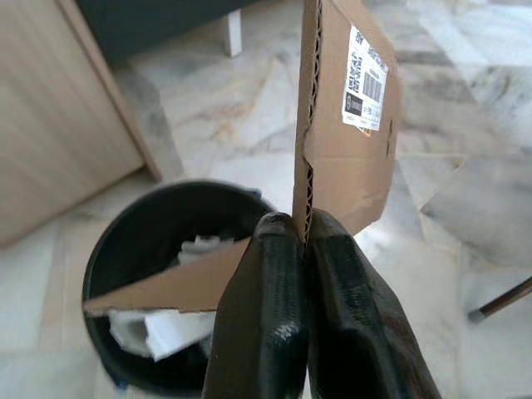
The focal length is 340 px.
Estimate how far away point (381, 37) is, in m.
0.18
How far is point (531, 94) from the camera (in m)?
0.98
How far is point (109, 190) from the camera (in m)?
0.81
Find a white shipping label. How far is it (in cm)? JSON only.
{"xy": [366, 74], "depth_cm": 16.7}
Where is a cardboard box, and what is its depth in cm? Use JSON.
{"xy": [350, 91], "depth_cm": 15.0}
